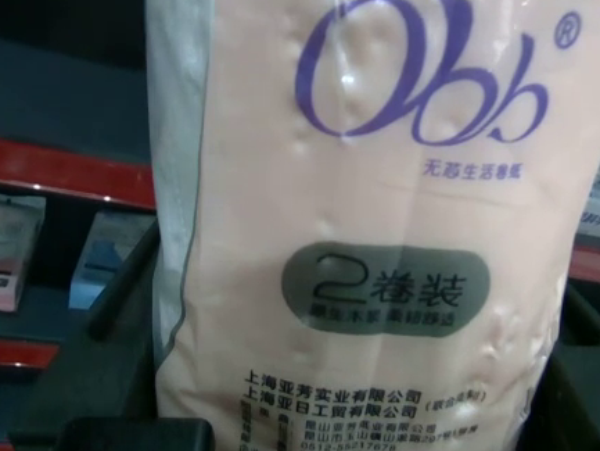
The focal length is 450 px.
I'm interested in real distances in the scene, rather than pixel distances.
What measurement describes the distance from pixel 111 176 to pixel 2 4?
265 mm

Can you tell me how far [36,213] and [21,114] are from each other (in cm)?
42.4

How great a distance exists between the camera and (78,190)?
37.5 centimetres

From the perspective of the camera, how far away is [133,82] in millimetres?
466

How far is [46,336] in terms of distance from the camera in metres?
0.67

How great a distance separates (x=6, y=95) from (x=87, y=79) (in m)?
0.08

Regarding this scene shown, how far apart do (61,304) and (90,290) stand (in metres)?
0.06

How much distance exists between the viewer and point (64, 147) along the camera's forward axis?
36.8 cm

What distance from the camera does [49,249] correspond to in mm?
746

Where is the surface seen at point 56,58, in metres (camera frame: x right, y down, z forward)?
(-0.249, -0.169, 0.452)

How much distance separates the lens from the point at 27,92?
40.6 centimetres

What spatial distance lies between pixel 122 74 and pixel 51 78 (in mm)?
69

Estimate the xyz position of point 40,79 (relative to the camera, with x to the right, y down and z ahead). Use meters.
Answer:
(-0.248, -0.139, 0.424)

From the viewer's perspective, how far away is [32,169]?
363mm

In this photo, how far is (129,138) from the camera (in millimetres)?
402

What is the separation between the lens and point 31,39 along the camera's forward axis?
0.46m

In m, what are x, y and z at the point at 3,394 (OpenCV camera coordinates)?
(-0.595, 0.339, 0.887)

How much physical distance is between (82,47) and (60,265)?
40.6 cm
